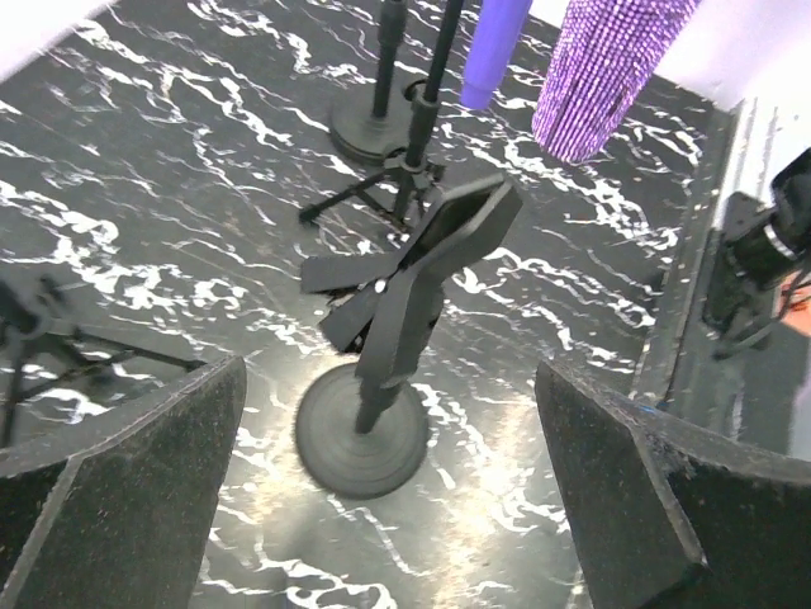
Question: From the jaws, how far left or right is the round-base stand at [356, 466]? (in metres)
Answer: Roughly 0.030 metres to the left for the round-base stand at [356, 466].

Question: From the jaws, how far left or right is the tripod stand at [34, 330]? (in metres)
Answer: Roughly 0.225 metres to the left for the tripod stand at [34, 330].

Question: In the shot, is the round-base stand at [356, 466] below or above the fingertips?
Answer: The round-base stand at [356, 466] appears below the fingertips in the shot.

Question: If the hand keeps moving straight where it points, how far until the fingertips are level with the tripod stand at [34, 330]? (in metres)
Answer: Roughly 0.104 metres.

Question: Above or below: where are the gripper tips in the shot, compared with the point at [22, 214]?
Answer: In the shot, the gripper tips are below the point at [22, 214].

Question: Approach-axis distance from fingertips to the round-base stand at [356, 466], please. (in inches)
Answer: Roughly 2.9 inches ahead of the tips.

